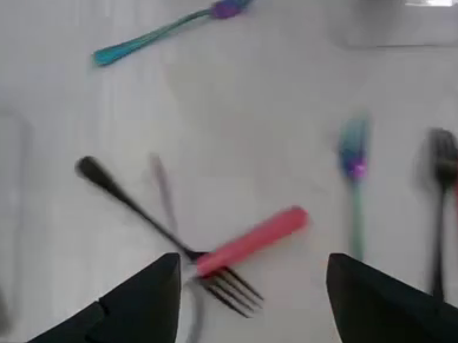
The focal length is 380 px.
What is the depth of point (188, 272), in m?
0.316
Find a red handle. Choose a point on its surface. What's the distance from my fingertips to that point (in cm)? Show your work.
Where the fingertips would meet: at (254, 270), depth ≈ 11.0 cm
Red handle: at (288, 222), depth ≈ 30.1 cm
Forward = object depth − fingertip depth = 30.1 − 11.0 = 19.1 cm
Right of the fingertips ≈ 4.4 cm
Down from the fingertips ≈ -0.4 cm
Total distance = √(forward² + right² + down²) = √(19.1² + 4.4² + (-0.4)²) = 19.6 cm
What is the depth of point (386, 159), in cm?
37.3
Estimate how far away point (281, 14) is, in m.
0.441
